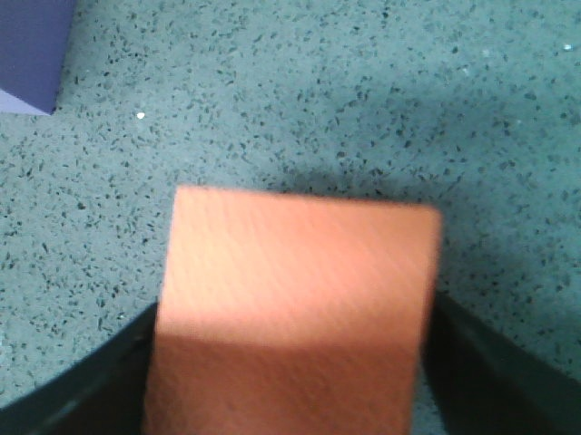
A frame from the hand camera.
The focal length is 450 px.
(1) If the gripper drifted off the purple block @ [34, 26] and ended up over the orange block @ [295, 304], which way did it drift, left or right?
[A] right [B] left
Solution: [A]
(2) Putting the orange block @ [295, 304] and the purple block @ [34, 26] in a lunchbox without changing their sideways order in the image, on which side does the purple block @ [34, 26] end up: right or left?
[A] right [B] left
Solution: [B]
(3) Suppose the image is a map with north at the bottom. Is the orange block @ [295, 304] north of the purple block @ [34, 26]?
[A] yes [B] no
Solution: [A]
